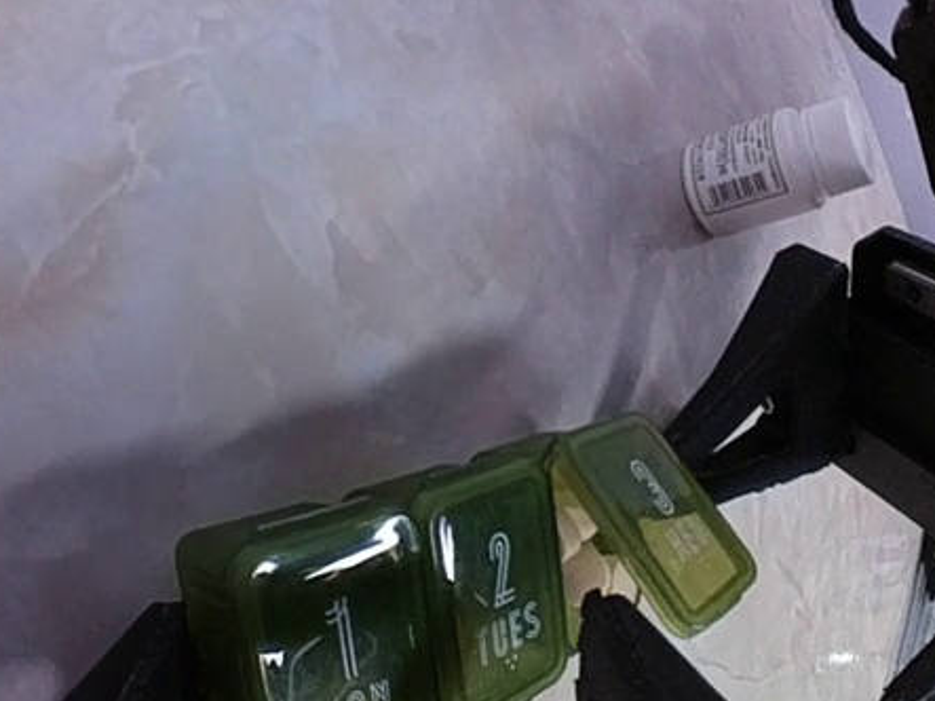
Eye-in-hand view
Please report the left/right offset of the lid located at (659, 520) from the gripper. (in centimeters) right: 4.5
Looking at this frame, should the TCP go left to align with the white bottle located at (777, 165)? Nope.
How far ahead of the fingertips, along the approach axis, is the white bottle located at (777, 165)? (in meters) 0.131
